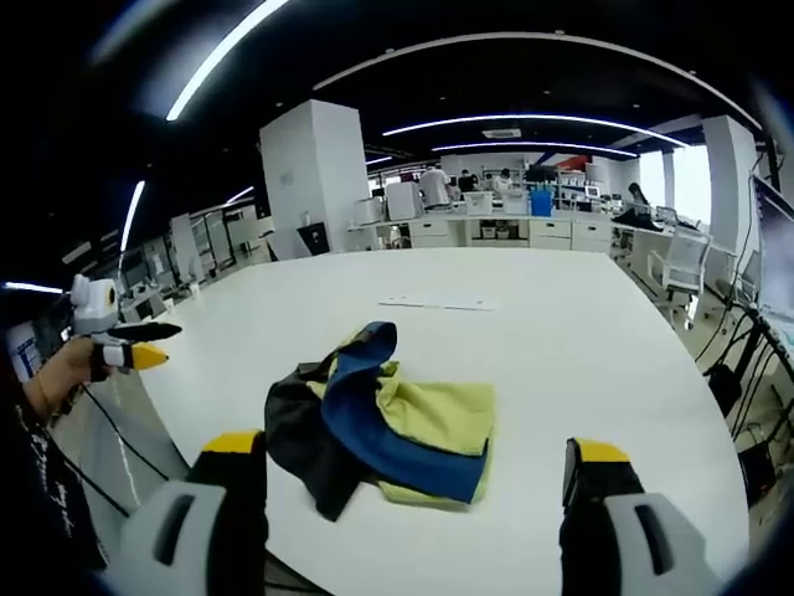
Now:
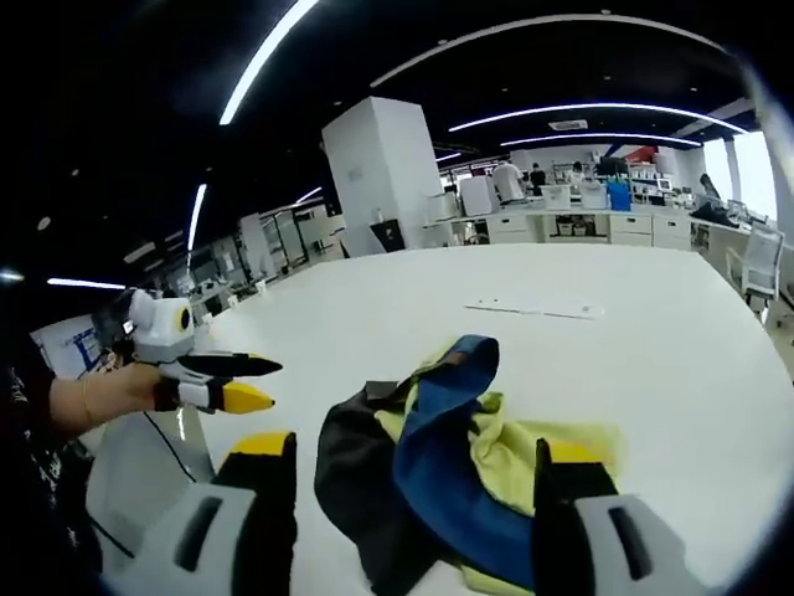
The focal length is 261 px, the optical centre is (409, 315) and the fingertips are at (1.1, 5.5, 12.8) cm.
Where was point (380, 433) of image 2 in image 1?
[311, 396]
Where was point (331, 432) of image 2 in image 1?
[274, 403]
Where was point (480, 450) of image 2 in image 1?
[383, 400]
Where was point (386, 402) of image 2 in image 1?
[315, 375]
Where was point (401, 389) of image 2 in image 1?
[325, 363]
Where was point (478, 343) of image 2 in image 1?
[380, 326]
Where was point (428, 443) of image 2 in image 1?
[345, 394]
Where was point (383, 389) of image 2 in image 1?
[312, 366]
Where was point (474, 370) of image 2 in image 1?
[378, 346]
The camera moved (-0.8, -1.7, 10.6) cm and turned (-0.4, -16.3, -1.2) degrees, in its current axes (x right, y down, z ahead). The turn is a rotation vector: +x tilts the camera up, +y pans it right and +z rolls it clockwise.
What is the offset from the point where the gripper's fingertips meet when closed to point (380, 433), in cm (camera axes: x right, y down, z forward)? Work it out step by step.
Same point in image 1: (311, 396)
Lens distortion: small
Corrected for the turn = (311, 396) rotated by (0.4, 16.3, 1.2) degrees = (388, 388)
Shift in y = 388 - 433 = -45 px
Pixels from centre = 388 - 315 = 73 px
Depth = (focal length * move down - pixels from centre * move ahead) / shift = (261 * (-1.7) - 73 * 10.6) / (-45) = (-443.7 - 773.8) / (-45) = -1217.5 / (-45) = 27.1 cm
Right of the camera ~ -3.3 cm
Down from the camera ~ 13.2 cm
From the fingertips = (right, down, depth) - fingertips = (-3.3, 13.2, 27.1) - (1.1, 5.5, 12.8) = (-4.4, 7.7, 14.3) cm
Would the fingertips close on that exact spot? no
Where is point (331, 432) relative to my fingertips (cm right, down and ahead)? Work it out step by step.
Same point in image 1: (274, 403)
Lens distortion: large, but it mostly cancels out here
Corrected for the turn = (274, 403) rotated by (0.4, 16.3, 1.2) degrees = (357, 391)
Shift in y = 391 - 432 = -41 px
Pixels from centre = 391 - 315 = 76 px
Depth = (focal length * move down - pixels from centre * move ahead) / shift = (261 * (-1.7) - 76 * 10.6) / (-41) = (-443.7 - 805.6) / (-41) = -1249.3 / (-41) = 30.5 cm
Right of the camera ~ -10.1 cm
Down from the camera ~ 15.2 cm
From the fingertips = (right, down, depth) - fingertips = (-10.1, 15.2, 30.5) - (1.1, 5.5, 12.8) = (-11.2, 9.7, 17.7) cm
Would the fingertips close on that exact spot? no
